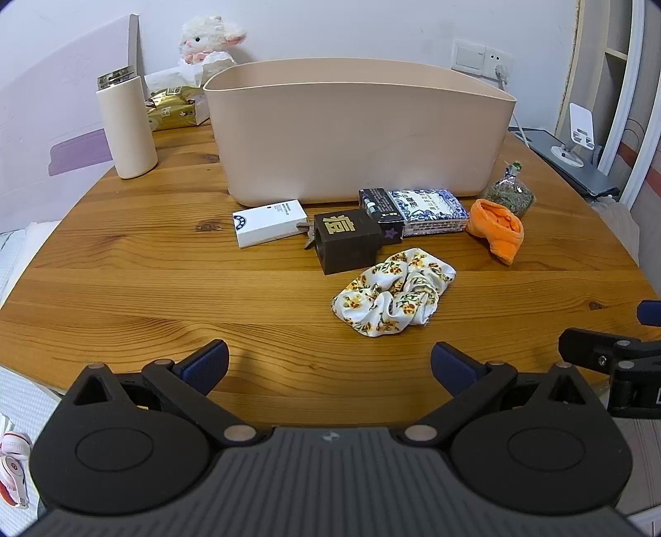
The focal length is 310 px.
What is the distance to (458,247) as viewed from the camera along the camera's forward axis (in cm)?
24.8

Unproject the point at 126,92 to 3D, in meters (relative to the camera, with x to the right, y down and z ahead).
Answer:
(-0.253, -0.218, 0.268)

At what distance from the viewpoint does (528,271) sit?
0.230 meters

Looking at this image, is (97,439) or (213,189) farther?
(213,189)

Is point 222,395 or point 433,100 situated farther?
point 433,100

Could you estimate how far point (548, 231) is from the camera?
274 mm

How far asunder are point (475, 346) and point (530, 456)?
146 millimetres

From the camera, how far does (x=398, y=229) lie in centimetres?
23.8

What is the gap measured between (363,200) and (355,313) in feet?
0.379

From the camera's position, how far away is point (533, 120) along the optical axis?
693mm

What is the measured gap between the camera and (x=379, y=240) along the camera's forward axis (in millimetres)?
213

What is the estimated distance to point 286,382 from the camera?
0.163 meters

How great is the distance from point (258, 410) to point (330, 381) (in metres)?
0.043

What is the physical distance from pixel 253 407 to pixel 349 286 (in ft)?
0.326

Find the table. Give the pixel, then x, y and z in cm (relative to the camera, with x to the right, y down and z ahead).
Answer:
(124, 289), at (-16.7, 1.6, 20.8)

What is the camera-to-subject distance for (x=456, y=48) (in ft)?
1.874

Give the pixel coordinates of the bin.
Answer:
(360, 136)

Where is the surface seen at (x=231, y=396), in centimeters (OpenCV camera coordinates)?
(-5.6, 7.1, 15.5)

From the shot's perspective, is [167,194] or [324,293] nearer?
[324,293]
